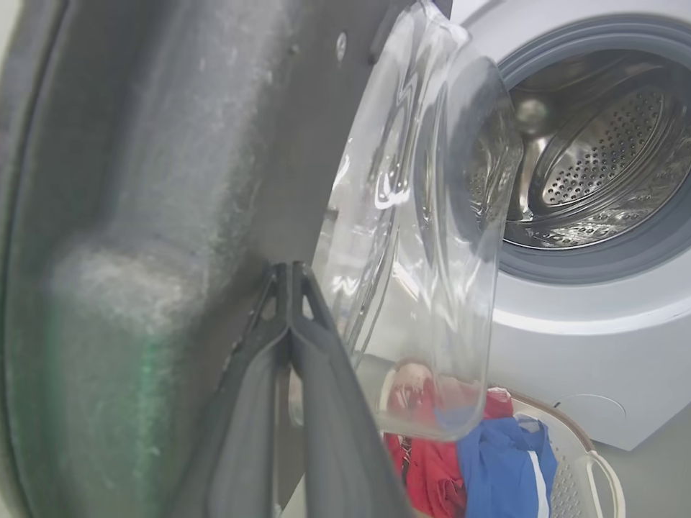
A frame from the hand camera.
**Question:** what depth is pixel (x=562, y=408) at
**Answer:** The camera is separated from pixel (x=562, y=408) by 26.2 in.

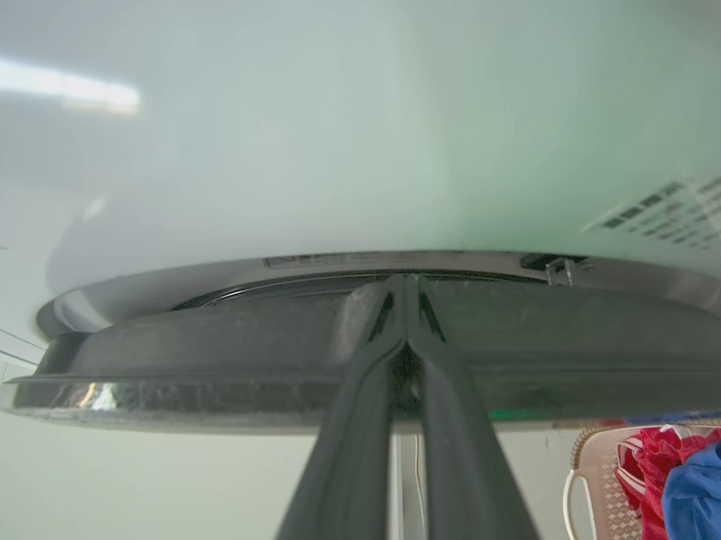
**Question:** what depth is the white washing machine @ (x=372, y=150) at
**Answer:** The camera is separated from the white washing machine @ (x=372, y=150) by 3.1 in.

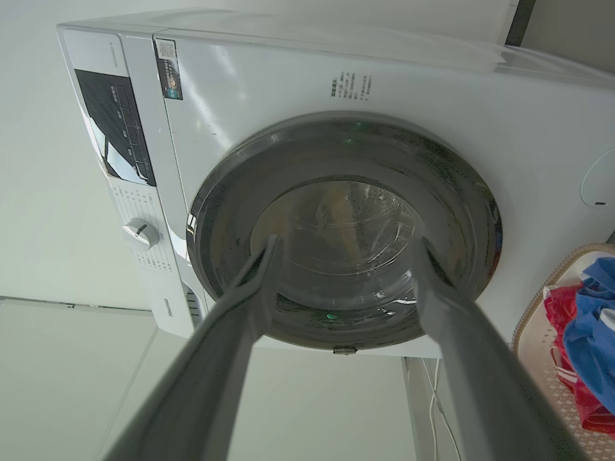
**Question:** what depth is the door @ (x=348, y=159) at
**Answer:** The camera is separated from the door @ (x=348, y=159) by 15.6 in.

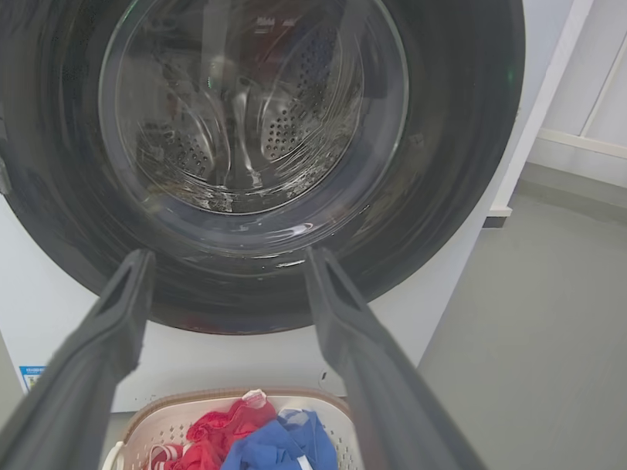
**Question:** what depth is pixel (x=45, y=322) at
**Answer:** The camera is separated from pixel (x=45, y=322) by 16.7 in.

